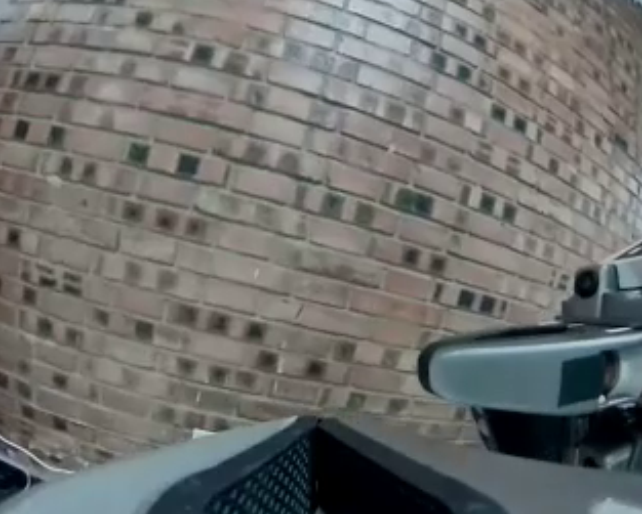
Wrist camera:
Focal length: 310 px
**need distance pixel (532, 46) to pixel (144, 203)
Report lengths in millimetres.**
Just about 1098 mm.

**How far is pixel (392, 404) from pixel (417, 181), in millimetres?**
I'd say 534 mm.

**How far away does pixel (497, 316) sit from the point where this was shot, in millimetres?**
The camera is 741 mm from pixel (497, 316).

